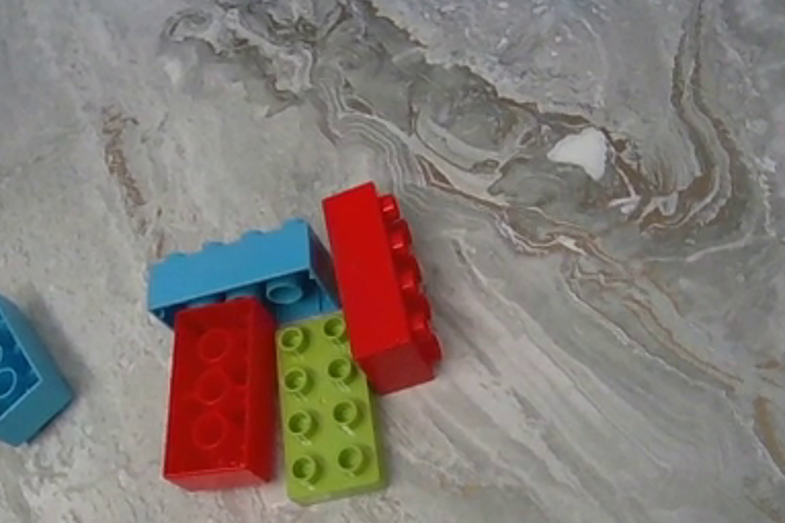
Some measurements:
Query: Would moving the gripper leftward in the image take it from the lone blue brick at pixel (3, 364) toward the lime brick at pixel (328, 407)?
Result: no
Query: From this camera angle, which side of the lone blue brick at pixel (3, 364) should you avoid searching to find the flat red brick at pixel (220, 390): left or right?
Result: left
Query: If the robot turned its wrist camera as little as possible so that the light blue brick at pixel (234, 273) just slipped out of view, would it turn right or left?
Result: right
Query: If a gradient fades the image to black at its top edge, which of the light blue brick at pixel (234, 273) or the lone blue brick at pixel (3, 364) would be dimmed more?
Result: the light blue brick
